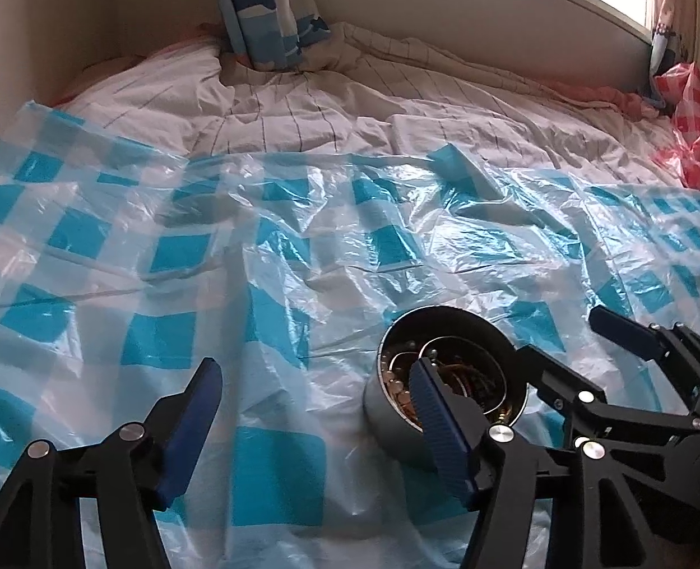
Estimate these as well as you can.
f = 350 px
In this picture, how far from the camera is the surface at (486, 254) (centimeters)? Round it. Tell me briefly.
Looks like 34 centimeters.
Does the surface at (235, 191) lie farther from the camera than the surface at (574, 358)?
Yes.
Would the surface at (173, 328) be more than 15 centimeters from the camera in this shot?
Yes.
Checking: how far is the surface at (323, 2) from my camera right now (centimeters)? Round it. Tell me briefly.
It's 71 centimeters away.
